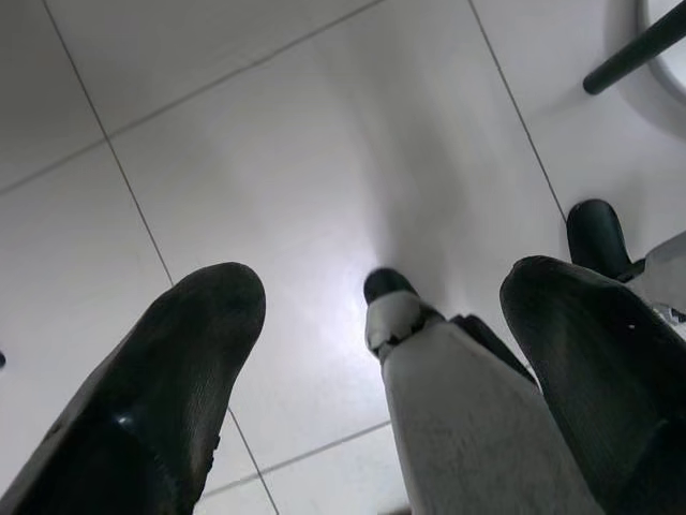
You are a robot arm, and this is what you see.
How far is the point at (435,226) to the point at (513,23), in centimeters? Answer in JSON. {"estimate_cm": 30.1}
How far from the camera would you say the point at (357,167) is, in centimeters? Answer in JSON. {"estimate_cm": 62.3}
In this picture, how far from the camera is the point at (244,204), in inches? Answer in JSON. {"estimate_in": 25.2}
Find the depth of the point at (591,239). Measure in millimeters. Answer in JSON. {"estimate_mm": 605}
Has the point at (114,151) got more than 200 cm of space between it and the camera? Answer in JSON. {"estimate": false}
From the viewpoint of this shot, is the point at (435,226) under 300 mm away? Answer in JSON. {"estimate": false}
